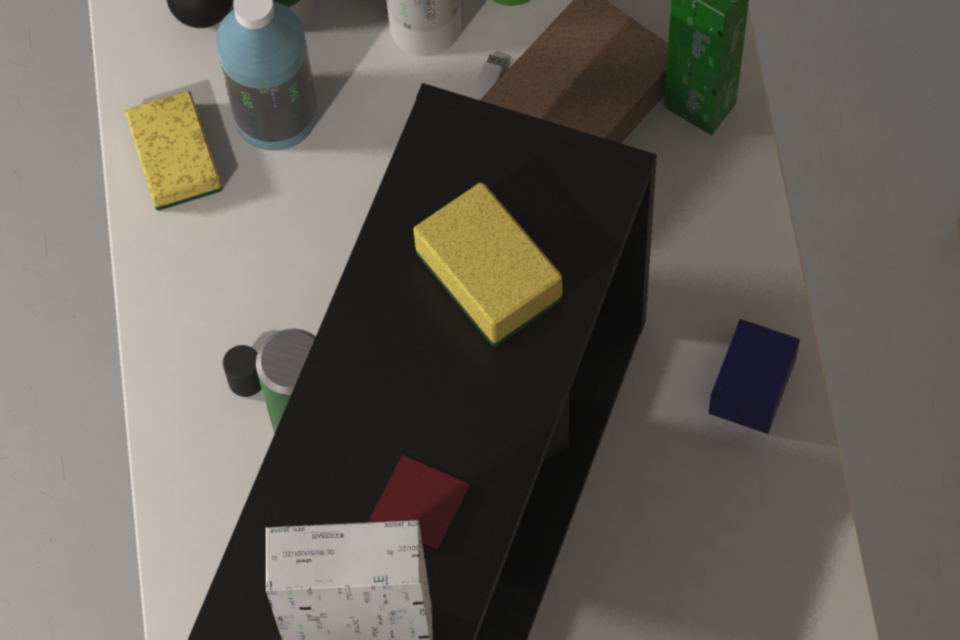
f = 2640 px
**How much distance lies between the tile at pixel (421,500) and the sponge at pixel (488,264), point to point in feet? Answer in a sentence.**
The tile at pixel (421,500) and the sponge at pixel (488,264) sit about 0.5 feet from each other.

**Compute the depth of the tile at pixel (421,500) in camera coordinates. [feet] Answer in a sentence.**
From where the picture was taken, the tile at pixel (421,500) is about 5.7 feet away.

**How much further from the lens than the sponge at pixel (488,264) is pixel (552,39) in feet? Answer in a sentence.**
Relative to the sponge at pixel (488,264), pixel (552,39) is further back by 1.3 feet.

